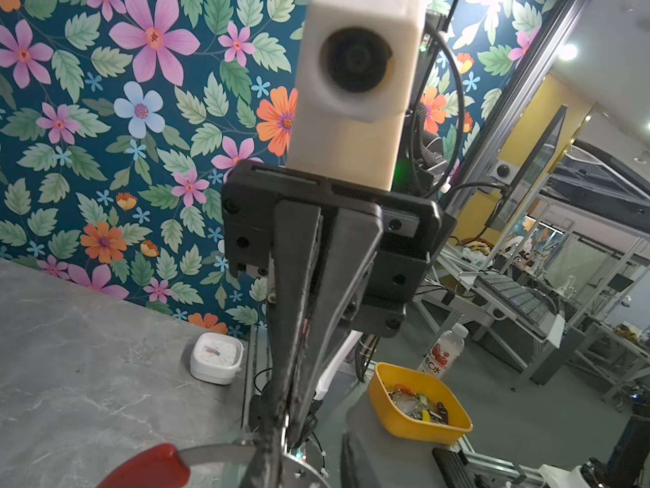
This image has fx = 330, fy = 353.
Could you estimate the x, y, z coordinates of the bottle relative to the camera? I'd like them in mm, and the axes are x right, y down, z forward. (374, 217, 911)
